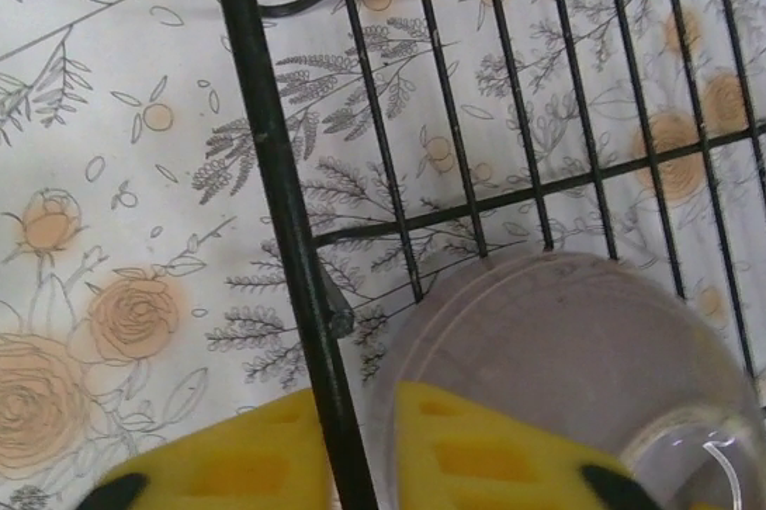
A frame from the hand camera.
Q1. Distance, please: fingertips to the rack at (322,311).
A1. 2.9 cm

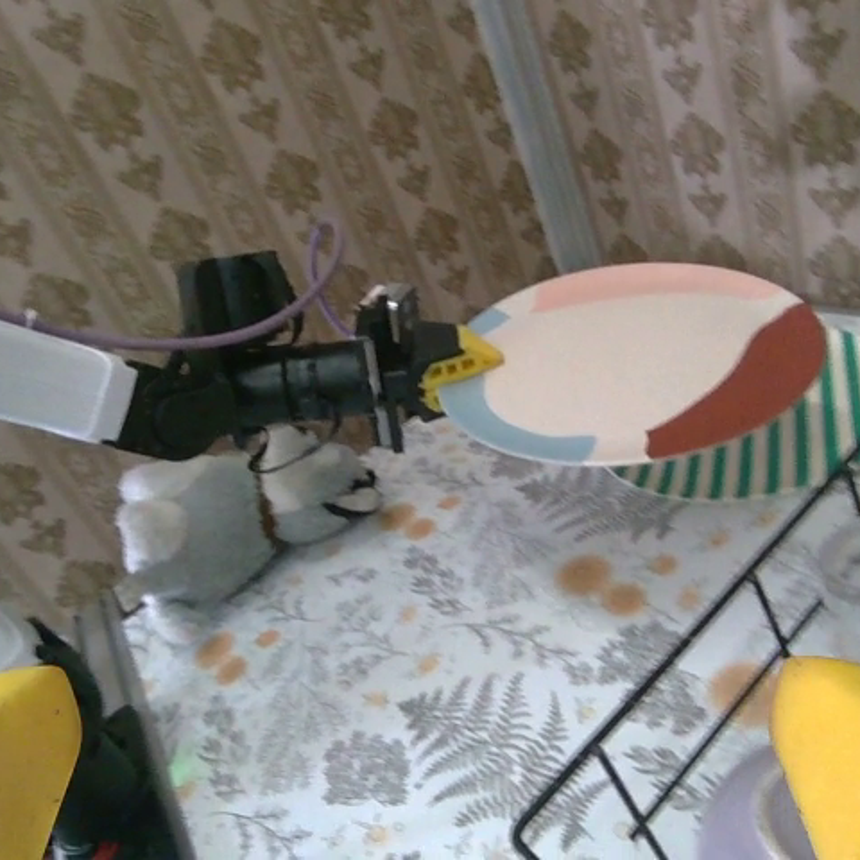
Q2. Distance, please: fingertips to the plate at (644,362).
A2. 40.9 cm

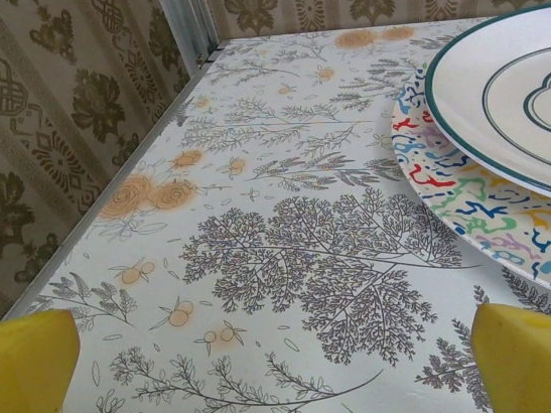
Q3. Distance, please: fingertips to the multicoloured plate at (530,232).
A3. 14.9 cm

